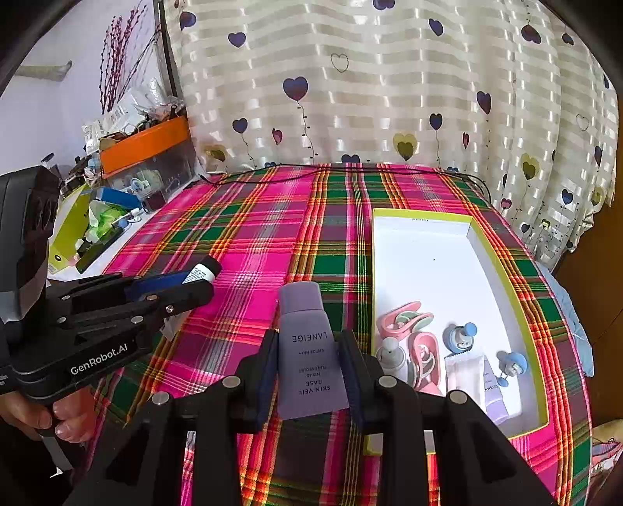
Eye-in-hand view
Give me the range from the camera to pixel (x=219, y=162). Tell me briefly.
Seen from the camera, pixel (x=219, y=162) lies at a depth of 61.0 cm.

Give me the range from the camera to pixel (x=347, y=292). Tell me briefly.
Seen from the camera, pixel (x=347, y=292) lies at a depth of 25.0 cm.

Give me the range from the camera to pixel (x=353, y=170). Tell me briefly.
Seen from the camera, pixel (x=353, y=170) lies at a depth of 51.5 cm.

